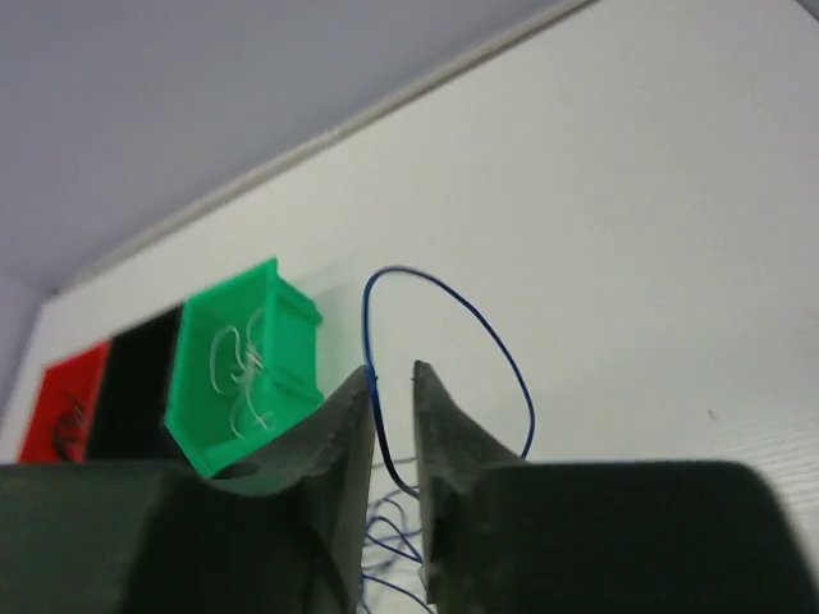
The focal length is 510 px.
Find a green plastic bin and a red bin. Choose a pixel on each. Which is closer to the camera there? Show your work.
Green plastic bin: at (243, 383), depth ~ 52.6 cm
Red bin: at (69, 389), depth ~ 60.5 cm
Depths: 52.6 < 60.5
Closer: green plastic bin
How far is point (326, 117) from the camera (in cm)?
67.3
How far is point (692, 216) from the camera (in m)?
0.39
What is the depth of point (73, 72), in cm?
57.7
